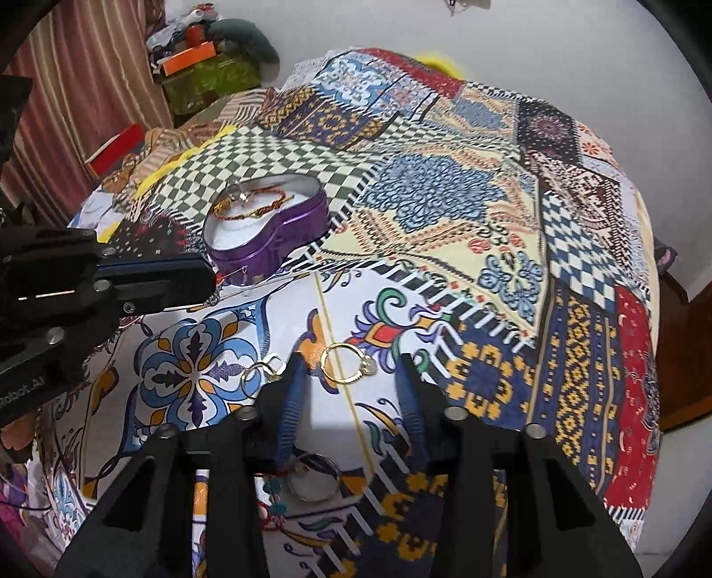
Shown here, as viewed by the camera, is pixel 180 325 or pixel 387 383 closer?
pixel 387 383

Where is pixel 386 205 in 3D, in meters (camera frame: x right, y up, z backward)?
(0.033, 0.074, -0.218)

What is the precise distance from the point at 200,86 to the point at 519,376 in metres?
1.62

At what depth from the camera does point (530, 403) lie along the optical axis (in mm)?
120

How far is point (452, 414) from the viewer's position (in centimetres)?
7.4

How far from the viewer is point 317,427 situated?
106 millimetres

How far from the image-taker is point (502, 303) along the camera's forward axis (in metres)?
0.15

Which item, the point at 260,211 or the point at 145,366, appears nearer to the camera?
the point at 145,366

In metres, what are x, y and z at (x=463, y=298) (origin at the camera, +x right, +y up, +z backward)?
(0.065, -0.002, -0.145)

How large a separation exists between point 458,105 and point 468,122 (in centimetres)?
6.6

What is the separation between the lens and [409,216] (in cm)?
20.9

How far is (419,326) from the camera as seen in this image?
0.14m

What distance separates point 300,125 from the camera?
35.5 cm

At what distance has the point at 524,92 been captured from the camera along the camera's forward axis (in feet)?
2.45

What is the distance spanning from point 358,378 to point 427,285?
6.5 centimetres

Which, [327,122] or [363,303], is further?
[327,122]

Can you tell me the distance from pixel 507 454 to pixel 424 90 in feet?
1.96
